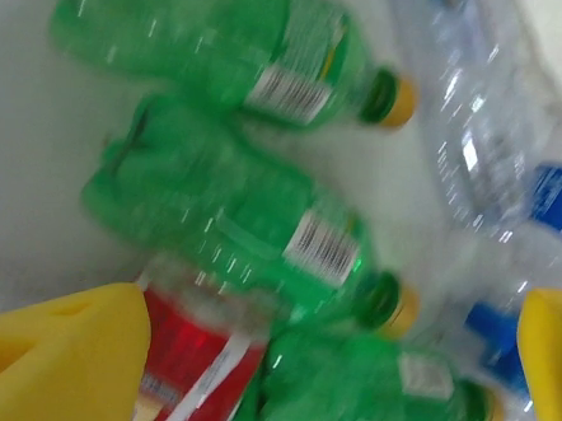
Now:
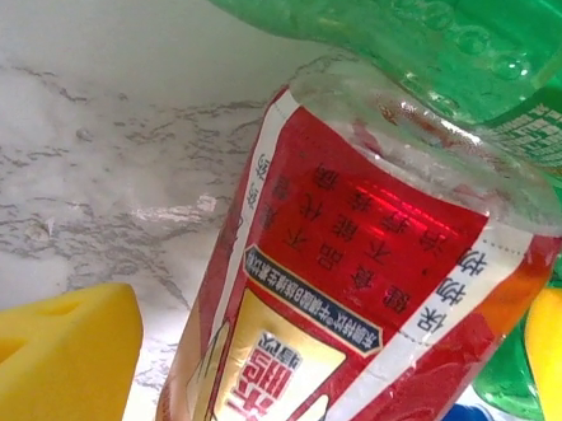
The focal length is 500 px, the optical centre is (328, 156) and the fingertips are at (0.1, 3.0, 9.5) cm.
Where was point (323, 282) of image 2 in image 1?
[154, 370]
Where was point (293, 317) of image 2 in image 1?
[140, 388]
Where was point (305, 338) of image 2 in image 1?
[144, 399]
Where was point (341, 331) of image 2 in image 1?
[161, 395]
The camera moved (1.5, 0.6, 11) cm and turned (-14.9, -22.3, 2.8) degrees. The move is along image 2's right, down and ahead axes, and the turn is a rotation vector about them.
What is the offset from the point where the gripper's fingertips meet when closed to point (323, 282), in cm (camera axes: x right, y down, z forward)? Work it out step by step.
Same point in image 1: (154, 370)
Lens distortion: small
With the camera's turn undone = (154, 370) rotated by (14.9, 22.3, -2.8) degrees = (367, 224)
Parallax in y = 224 − 282 = -58 px
Pixels from centre = 224 − 156 = 68 px
Depth = (focal length × move down − pixels from centre × move ahead) / parallax = (500 × 0.6 − 68 × 11) / (-58) = (300 − 748) / (-58) = -448 / (-58) = 7.7 cm
Right of the camera = (x − centre x) × depth / focal length = (323 − 328) × 7.7 / 500 = -0.1 cm
Down from the camera = (y − centre y) × depth / focal length = (282 − 156) × 7.7 / 500 = 1.9 cm
From the fingertips = (right, down, depth) − fingertips = (-0.1, 1.9, 7.7) − (0.1, 3.0, 9.5) = (-0.2, -1.1, -1.8) cm
Is that point where the fingertips would close? maybe
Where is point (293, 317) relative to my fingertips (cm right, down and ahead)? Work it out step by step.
Same point in image 1: (140, 388)
Lens distortion: small
With the camera's turn undone = (140, 388) rotated by (14.9, 22.3, -2.8) degrees = (357, 238)
Parallax in y = 238 − 317 = -79 px
Pixels from centre = 238 − 156 = 82 px
Depth = (focal length × move down − pixels from centre × move ahead) / parallax = (500 × 0.6 − 82 × 11) / (-79) = (300 − 902) / (-79) = -602 / (-79) = 7.6 cm
Right of the camera = (x − centre x) × depth / focal length = (293 − 328) × 7.6 / 500 = -0.5 cm
Down from the camera = (y − centre y) × depth / focal length = (317 − 156) × 7.6 / 500 = 2.4 cm
From the fingertips = (right, down, depth) − fingertips = (-0.5, 2.4, 7.6) − (0.1, 3.0, 9.5) = (-0.6, -0.6, -1.9) cm
Is that point where the fingertips would close? maybe
